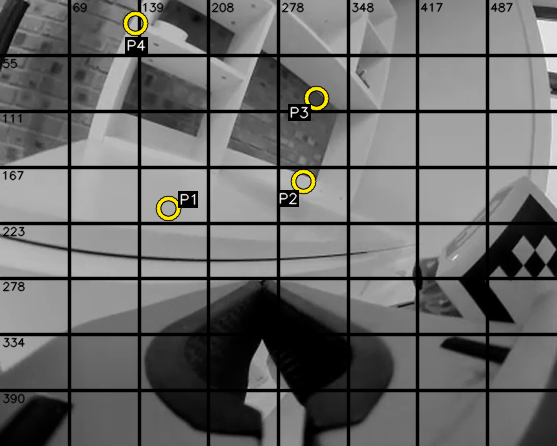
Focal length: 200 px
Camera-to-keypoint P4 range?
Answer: Its depth is about 8.6 inches.
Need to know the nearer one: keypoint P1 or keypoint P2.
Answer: Looks like keypoint P1.
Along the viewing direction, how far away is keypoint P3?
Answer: Approximately 38.3 inches.
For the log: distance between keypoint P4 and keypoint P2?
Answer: They're about 36.5 inches apart.
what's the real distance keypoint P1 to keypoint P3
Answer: Around 43.5 inches.
